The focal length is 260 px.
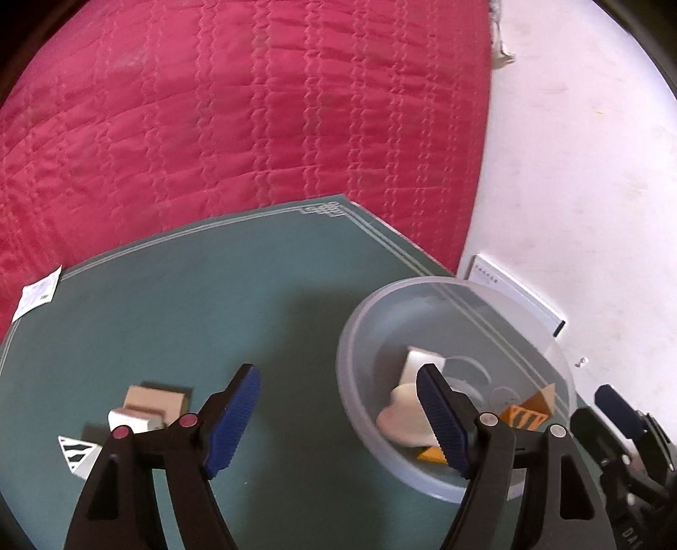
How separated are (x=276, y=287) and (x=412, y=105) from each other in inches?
20.88

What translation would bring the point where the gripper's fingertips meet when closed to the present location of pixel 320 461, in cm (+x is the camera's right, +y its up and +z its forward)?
(-1.3, -8.0, 2.4)

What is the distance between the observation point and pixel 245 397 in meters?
0.092

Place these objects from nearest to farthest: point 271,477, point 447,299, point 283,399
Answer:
point 271,477 → point 283,399 → point 447,299

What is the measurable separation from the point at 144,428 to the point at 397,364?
211mm

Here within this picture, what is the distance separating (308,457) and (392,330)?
0.136 meters

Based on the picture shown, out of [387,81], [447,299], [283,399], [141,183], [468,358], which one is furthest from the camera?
[387,81]

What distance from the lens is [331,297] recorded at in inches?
11.49

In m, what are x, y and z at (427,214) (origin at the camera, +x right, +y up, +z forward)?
(0.248, 0.233, 0.687)

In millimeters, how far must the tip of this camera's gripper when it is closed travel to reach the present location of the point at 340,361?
53

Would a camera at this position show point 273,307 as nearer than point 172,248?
Yes

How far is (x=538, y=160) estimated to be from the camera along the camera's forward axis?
515 millimetres

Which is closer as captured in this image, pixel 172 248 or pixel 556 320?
pixel 172 248

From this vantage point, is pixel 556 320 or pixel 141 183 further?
pixel 556 320

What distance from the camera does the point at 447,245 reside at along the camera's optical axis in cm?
81.6

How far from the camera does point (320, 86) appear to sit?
0.378m

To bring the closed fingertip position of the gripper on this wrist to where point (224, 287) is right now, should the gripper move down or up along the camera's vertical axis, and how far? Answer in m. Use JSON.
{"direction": "up", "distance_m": 0.046}

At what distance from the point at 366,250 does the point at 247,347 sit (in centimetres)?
22.5

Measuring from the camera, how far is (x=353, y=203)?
0.524 m

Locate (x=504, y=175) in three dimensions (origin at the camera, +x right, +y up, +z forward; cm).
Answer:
(52.6, 38.5, 64.1)

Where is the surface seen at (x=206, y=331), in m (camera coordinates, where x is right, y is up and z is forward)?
(-0.135, -0.036, 0.238)

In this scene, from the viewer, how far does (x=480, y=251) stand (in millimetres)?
837

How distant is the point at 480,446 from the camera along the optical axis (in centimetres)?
6.1

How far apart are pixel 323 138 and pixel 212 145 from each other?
218mm

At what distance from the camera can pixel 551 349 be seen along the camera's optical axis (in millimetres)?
199

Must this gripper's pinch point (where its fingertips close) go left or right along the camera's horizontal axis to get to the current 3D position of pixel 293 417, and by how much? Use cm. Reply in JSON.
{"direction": "left", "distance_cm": 3.5}

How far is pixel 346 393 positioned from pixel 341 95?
1.725 feet
